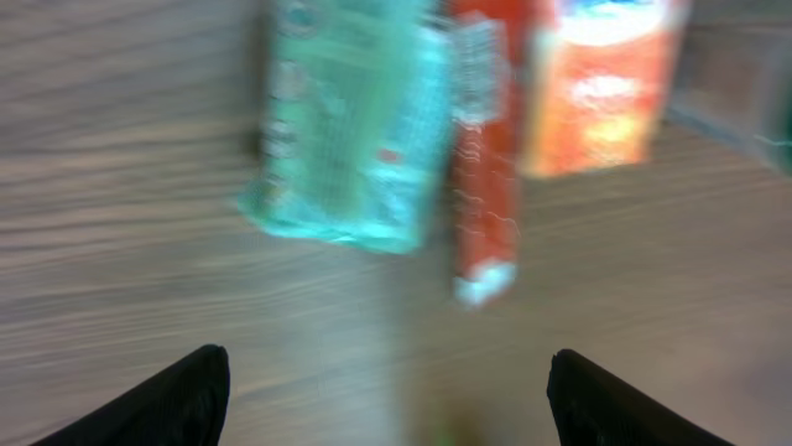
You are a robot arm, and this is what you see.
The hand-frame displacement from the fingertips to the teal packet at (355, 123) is 1.3 centimeters left, 4.4 centimeters up and 7.0 centimeters forward.
